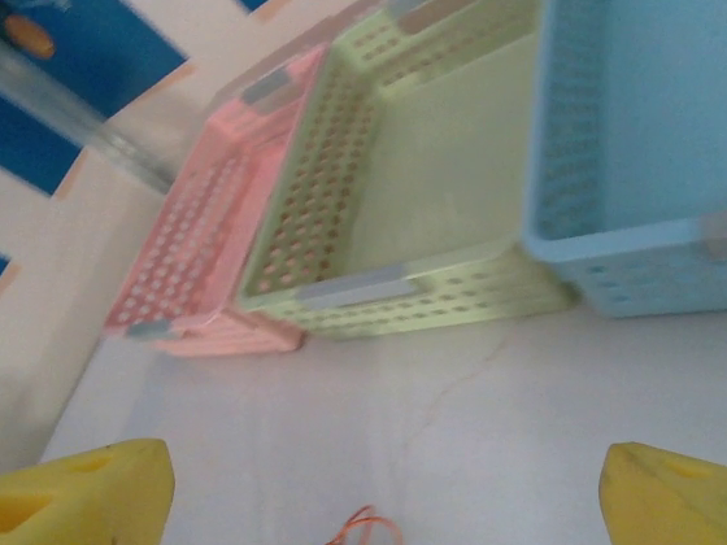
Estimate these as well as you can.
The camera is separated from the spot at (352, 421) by 33.7 cm.
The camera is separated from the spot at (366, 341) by 36.6 cm.
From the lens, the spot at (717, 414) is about 20.8 cm away.
